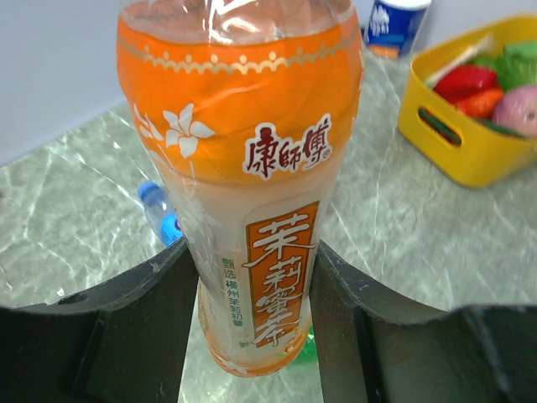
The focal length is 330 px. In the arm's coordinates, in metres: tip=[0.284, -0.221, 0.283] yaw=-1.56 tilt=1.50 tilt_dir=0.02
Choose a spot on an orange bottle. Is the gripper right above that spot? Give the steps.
Orange bottle: pixel (241, 88)
Spot straight below the gripper: (268, 358)
Offset right in the picture ≈ 0.003 m
Offset up in the picture ≈ -0.017 m, ignoring height (the point only appears above the landing spot because of the viewpoint)
Picture right, in the arm's axes = (cos(yaw), sin(yaw)) = (cos(-1.56), sin(-1.56)) = (0.011, -1.000)
Picture up, in the arm's axes = (-sin(yaw), cos(yaw)) = (1.000, 0.011)
Move = offset right × picture right + offset up × picture up = 0.003 × (0.011, -1.000) + (-0.017) × (1.000, 0.011) = (-0.017, -0.003) m
Goal = tip + move = (0.284, -0.221) + (-0.017, -0.003) = (0.267, -0.224) m
Distance to move = √((-0.017)² + (-0.003)²) = 0.017 m
Lined up (within 0.02 m)? 0.017 < 0.02, so yes
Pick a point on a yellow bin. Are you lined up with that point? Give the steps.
Yellow bin: pixel (487, 155)
Spot straight below the gripper: (268, 358)
Offset right in the picture ≈ 0.283 m
Offset up in the picture ≈ 0.229 m
Picture right, in the arm's axes = (cos(yaw), sin(yaw)) = (cos(-1.56), sin(-1.56)) = (0.011, -1.000)
Picture up, in the arm's axes = (-sin(yaw), cos(yaw)) = (1.000, 0.011)
Move = offset right × picture right + offset up × picture up = 0.283 × (0.011, -1.000) + 0.229 × (1.000, 0.011) = (0.232, -0.280) m
Goal = tip + move = (0.284, -0.221) + (0.232, -0.280) = (0.516, -0.501) m
Distance to move = √(0.232² + (-0.280)²) = 0.364 m
Lined up (within 0.02 m)? 0.364 ≥ 0.02, so no
